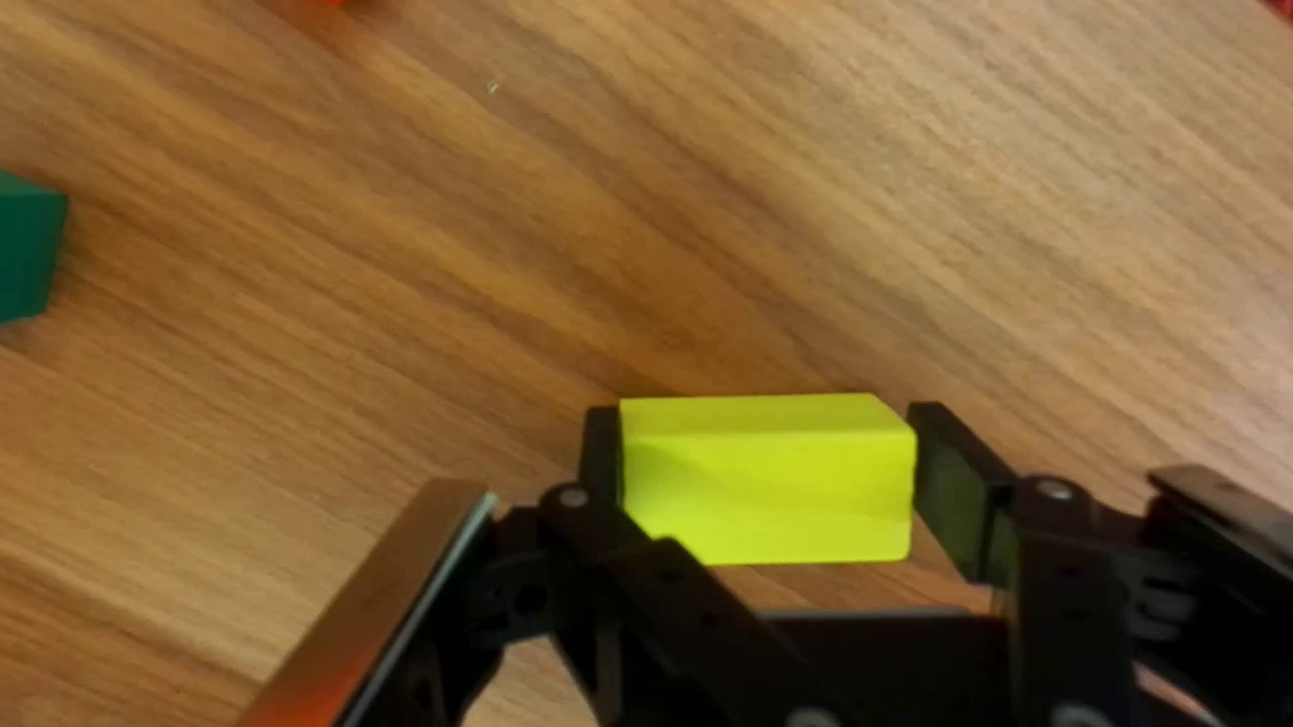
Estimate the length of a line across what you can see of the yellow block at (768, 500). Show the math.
True size ≈ 3.7 cm
Endpoints: (767, 396), (769, 563)
Size in the image = √((769 − 767)² + (563 − 396)²) = 167 px
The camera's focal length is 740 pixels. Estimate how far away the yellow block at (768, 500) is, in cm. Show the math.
Depth = focal length × true size / size in the image = 740 × 3.7 / 167 = 16.4 cm
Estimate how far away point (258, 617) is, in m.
0.189
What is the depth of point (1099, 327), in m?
0.172
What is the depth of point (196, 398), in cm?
17.4
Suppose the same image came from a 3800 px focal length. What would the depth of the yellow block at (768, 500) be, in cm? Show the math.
Depth = focal length × true size / size in the image = 3800 × 3.7 / 167 = 84.2 cm
